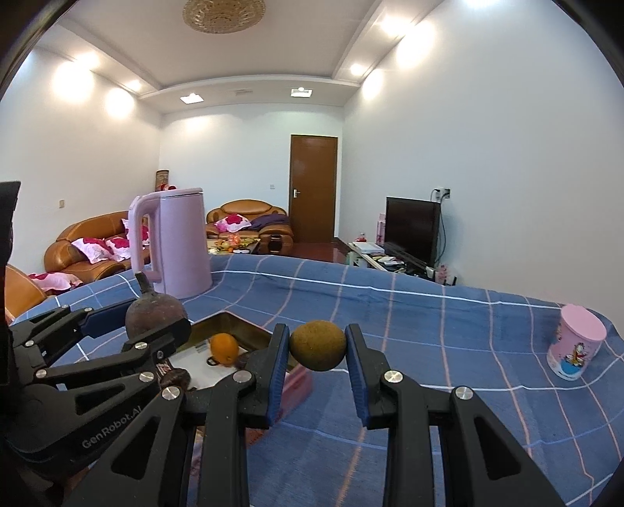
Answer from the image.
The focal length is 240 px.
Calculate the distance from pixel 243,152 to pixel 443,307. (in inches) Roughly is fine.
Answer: about 172in
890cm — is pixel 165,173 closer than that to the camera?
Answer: yes
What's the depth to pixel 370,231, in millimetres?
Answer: about 2961mm
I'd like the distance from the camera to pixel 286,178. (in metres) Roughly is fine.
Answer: about 4.11m
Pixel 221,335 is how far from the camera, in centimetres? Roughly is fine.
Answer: about 27cm
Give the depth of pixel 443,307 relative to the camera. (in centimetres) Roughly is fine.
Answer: about 34cm
